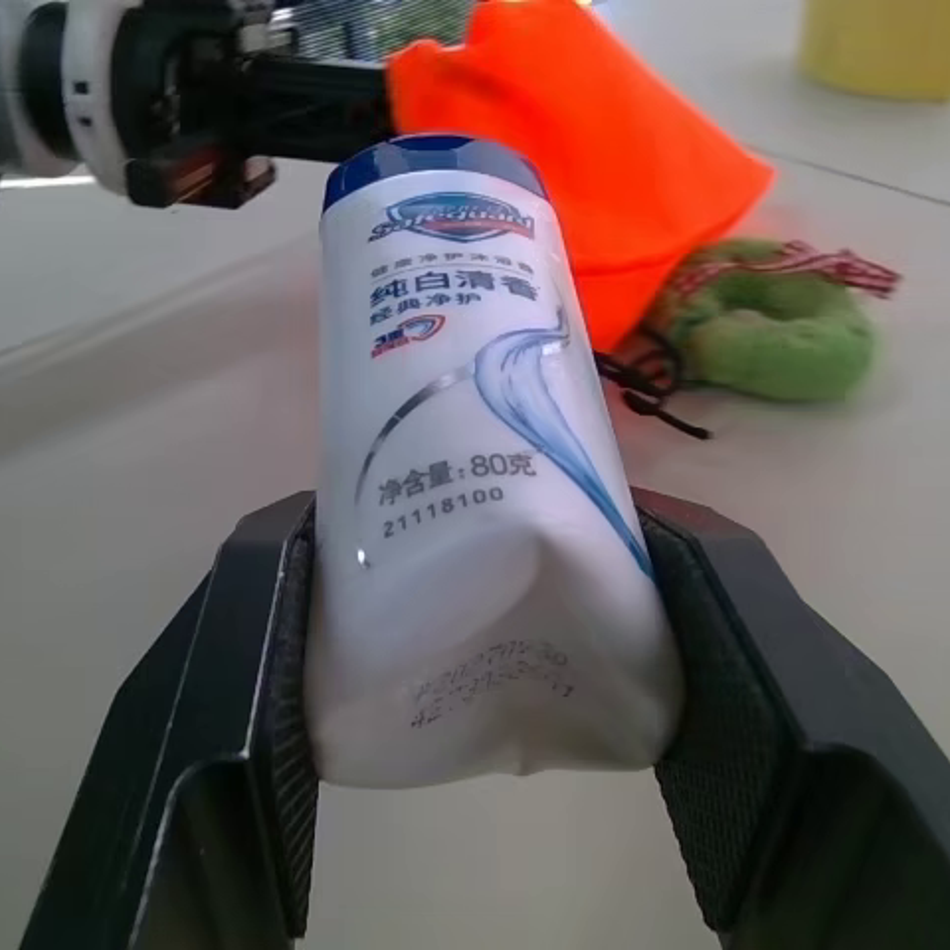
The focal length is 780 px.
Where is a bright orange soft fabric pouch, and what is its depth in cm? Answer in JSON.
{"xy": [646, 183], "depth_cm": 22.9}
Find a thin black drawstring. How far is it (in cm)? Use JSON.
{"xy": [650, 377], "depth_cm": 23.2}
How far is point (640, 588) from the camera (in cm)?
7.0
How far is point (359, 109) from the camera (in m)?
0.23
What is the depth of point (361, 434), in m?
0.08
